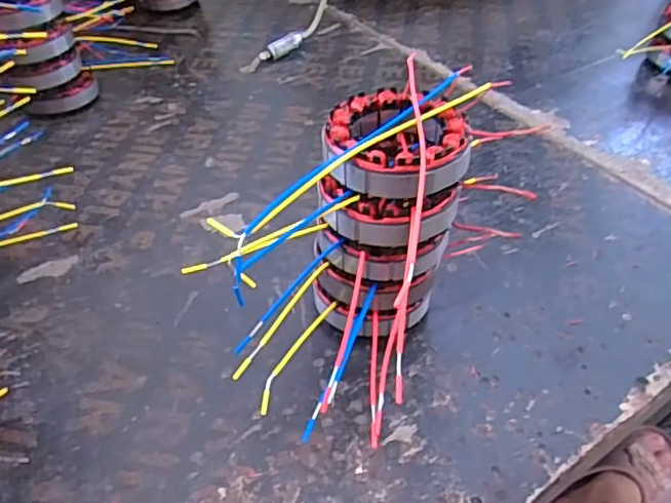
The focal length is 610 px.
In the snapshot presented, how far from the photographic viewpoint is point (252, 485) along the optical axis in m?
0.366

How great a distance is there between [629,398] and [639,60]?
1.754 ft

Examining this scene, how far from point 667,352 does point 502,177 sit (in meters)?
0.224

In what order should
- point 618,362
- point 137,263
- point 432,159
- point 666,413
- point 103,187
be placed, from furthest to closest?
point 666,413
point 103,187
point 137,263
point 618,362
point 432,159

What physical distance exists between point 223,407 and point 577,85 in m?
0.558

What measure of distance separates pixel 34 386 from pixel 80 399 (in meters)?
0.035

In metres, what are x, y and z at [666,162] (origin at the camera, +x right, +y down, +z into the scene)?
(0.326, -0.088, 0.604)

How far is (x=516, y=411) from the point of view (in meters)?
0.401

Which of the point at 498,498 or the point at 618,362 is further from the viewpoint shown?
the point at 618,362

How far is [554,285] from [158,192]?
0.361 m

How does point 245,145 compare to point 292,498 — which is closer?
point 292,498

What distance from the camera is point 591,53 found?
0.788 metres

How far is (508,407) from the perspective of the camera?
1.326ft

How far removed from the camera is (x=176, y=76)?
0.739m

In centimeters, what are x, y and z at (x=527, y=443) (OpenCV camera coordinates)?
(12.1, 12.1, 38.4)

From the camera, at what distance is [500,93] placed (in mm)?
683

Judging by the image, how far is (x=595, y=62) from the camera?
0.772 m

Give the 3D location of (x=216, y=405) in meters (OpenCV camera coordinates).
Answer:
(-0.078, 0.102, 0.405)

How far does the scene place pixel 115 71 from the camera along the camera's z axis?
73.6 centimetres

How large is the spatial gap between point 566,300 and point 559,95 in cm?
31.6

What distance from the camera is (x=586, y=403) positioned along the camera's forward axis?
0.403 m

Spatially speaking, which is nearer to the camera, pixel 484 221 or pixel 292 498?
pixel 292 498

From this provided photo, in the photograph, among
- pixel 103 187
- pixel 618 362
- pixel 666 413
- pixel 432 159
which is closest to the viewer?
pixel 432 159
